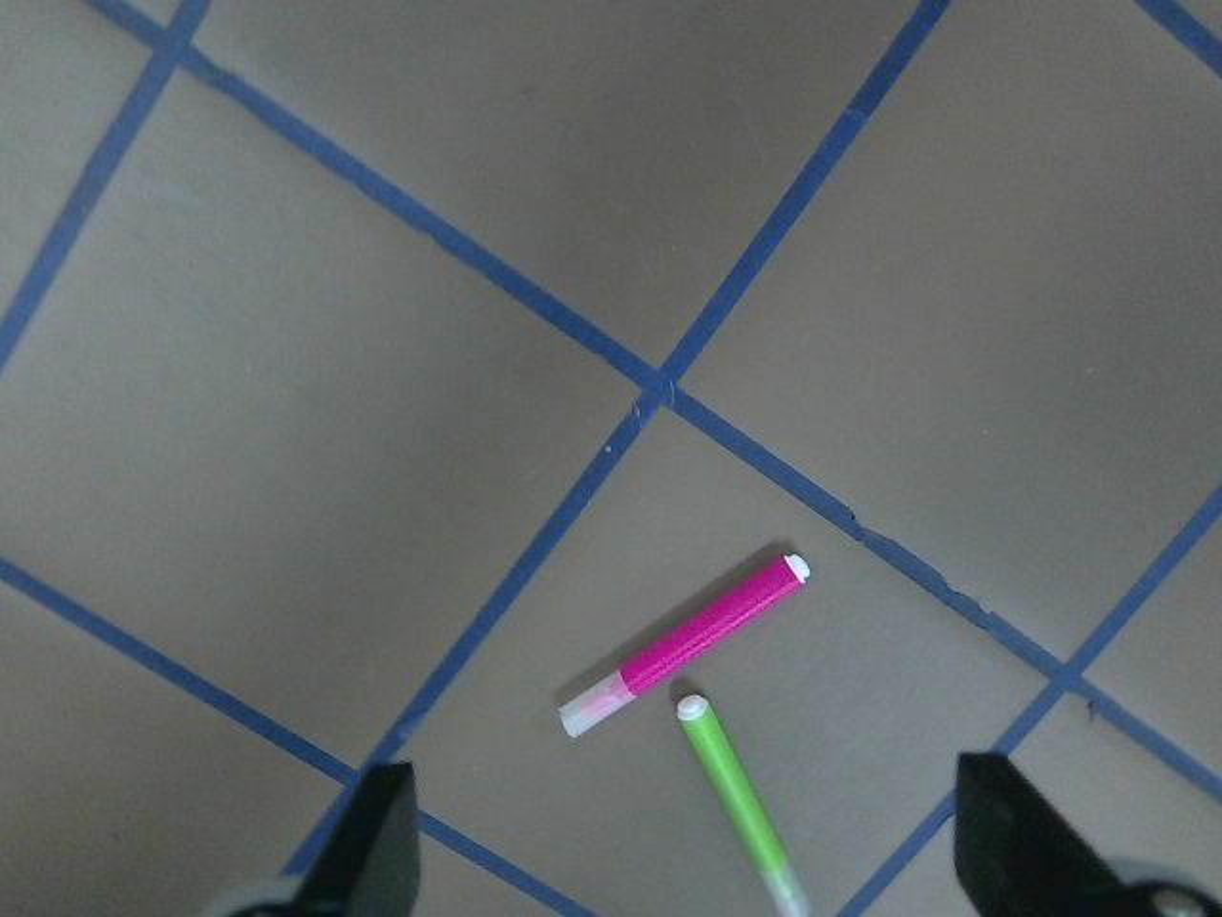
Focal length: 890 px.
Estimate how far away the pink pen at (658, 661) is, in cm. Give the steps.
Physical size ≈ 13.2 cm
Opposite edges: (563, 727), (805, 562)
Size in pixels = √((805 - 563)² + (727 - 562)²) = 293 px
Distance = focal length · physical size / size in pixels = 890 · 13.2 / 293 = 40.1 cm
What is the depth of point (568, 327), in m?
0.37
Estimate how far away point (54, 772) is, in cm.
41.6
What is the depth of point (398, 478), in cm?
38.2
